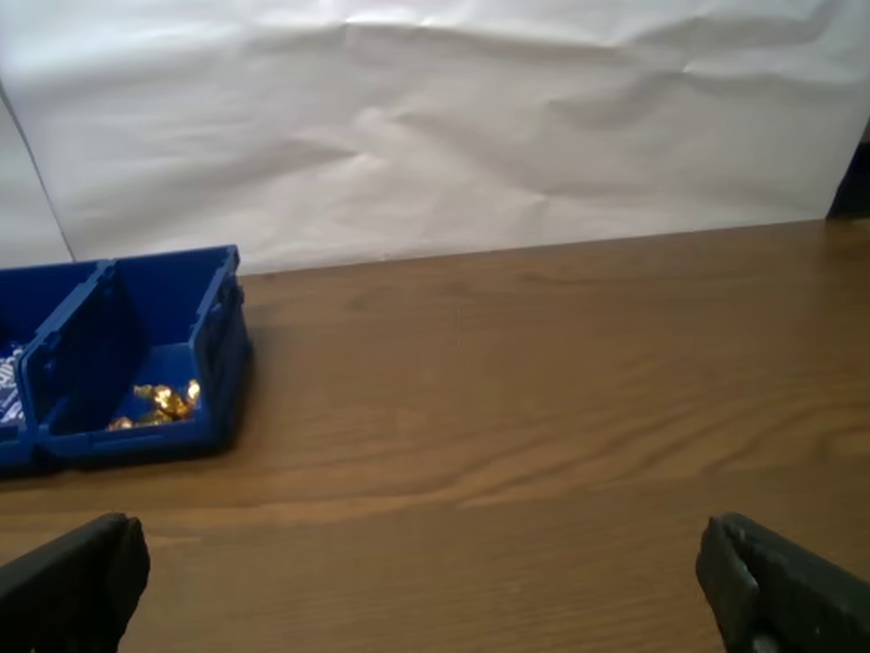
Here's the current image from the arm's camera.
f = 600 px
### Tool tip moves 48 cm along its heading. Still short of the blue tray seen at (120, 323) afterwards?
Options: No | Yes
No

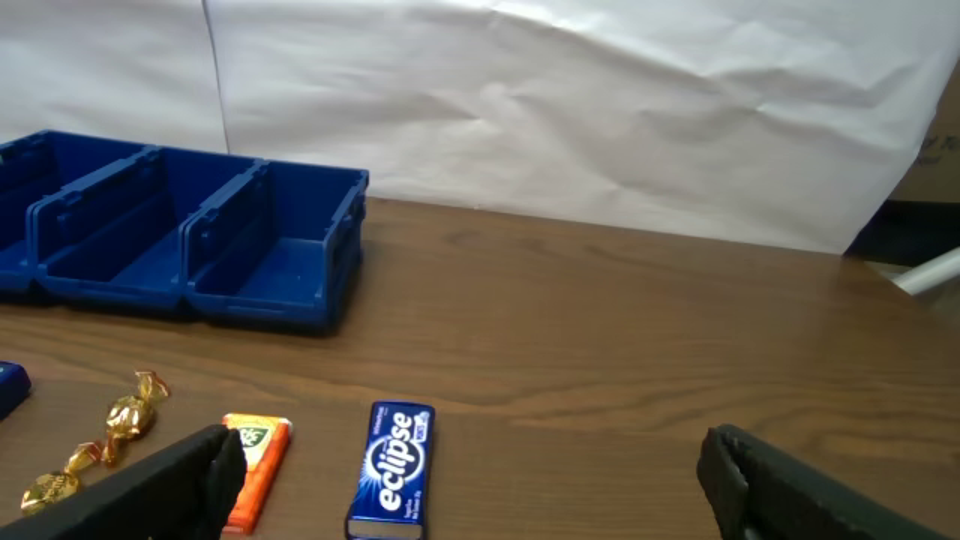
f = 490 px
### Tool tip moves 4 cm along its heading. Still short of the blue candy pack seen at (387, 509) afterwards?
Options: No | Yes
Yes

